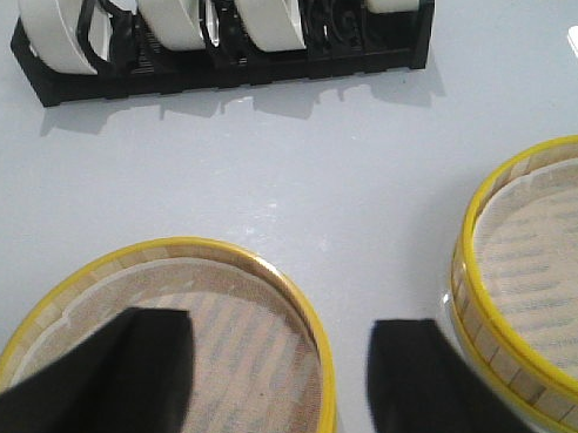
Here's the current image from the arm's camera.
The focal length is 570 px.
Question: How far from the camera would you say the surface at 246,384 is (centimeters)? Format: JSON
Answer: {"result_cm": 41}

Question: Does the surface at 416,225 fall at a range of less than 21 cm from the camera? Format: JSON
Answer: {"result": false}

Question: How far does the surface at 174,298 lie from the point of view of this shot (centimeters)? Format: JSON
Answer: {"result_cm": 44}

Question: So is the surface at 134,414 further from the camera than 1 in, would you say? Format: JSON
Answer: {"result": true}

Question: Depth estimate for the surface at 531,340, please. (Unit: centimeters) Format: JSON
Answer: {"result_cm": 39}

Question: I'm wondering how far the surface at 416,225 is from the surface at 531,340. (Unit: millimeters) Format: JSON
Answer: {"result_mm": 135}

